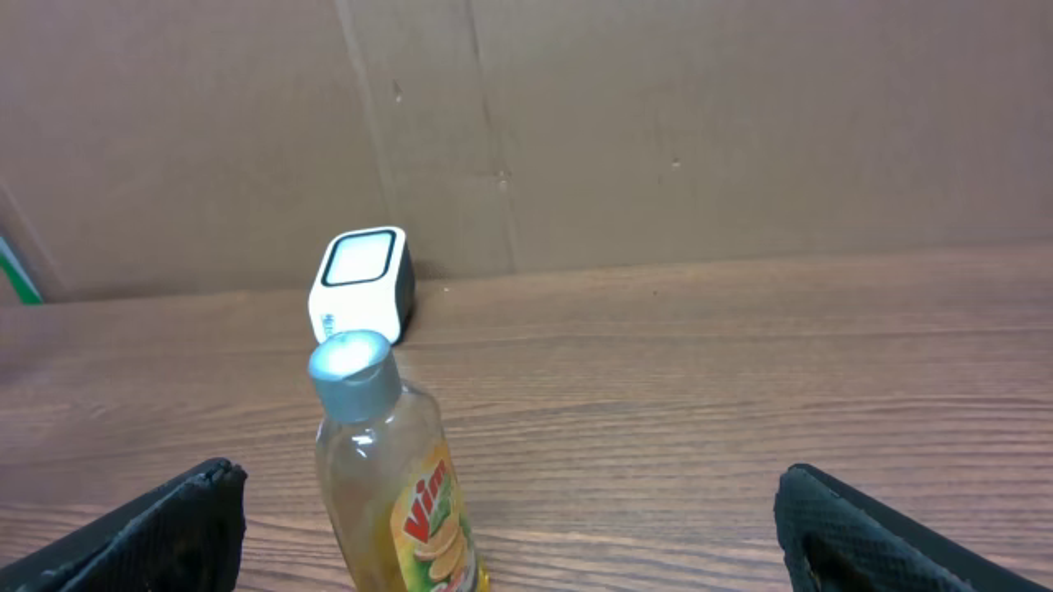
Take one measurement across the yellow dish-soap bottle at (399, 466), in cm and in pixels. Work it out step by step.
Real span ≈ 5.4 cm
Opposite edges: (321, 489), (449, 452)
Span in pixels = √((449 - 321)² + (489 - 452)²) = 133 px
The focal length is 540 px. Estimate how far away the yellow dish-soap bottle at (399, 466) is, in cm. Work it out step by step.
Depth = focal length × real span / span in pixels = 540 × 5.4 / 133 = 21.9 cm
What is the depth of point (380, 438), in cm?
21.2
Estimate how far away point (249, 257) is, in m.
0.744
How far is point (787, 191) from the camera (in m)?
0.558
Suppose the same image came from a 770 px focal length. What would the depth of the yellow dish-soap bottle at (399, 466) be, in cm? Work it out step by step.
Depth = focal length × real span / span in pixels = 770 × 5.4 / 133 = 31.3 cm
